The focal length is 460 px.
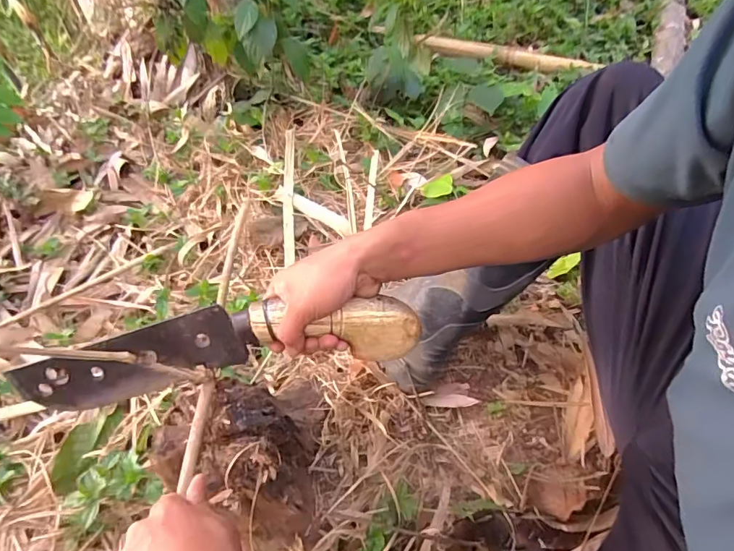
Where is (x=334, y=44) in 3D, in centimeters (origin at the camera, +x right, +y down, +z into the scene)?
(-9.6, -69.2, 142.1)

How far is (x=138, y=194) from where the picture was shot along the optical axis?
1.110 meters

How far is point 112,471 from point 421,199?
0.699 metres

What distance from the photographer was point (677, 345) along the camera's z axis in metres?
0.464

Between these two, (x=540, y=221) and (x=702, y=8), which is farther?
(x=702, y=8)

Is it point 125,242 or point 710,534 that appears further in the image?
point 125,242

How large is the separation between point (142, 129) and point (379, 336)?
109.1 cm

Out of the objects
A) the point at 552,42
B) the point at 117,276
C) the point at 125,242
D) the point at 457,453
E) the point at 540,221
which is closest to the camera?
the point at 540,221

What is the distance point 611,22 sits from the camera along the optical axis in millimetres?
1449

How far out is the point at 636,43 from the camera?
1346mm

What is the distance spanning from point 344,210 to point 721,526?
33.53 inches

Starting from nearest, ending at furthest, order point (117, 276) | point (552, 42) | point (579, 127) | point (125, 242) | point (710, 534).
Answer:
1. point (710, 534)
2. point (579, 127)
3. point (117, 276)
4. point (125, 242)
5. point (552, 42)

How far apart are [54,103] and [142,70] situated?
0.297 m

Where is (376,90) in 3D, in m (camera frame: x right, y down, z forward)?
(0.026, -0.480, 1.228)

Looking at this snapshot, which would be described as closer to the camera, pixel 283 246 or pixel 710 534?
pixel 710 534

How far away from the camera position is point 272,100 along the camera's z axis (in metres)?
1.199

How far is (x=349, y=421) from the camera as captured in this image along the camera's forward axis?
2.022 feet

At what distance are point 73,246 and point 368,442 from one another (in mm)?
814

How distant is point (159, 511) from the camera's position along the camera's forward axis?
0.321 meters

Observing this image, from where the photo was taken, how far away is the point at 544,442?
2.112 ft

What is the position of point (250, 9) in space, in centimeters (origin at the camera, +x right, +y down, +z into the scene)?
(-24.4, -55.8, 100.2)

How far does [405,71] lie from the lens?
122.4 centimetres

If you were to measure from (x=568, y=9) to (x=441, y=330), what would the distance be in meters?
1.308
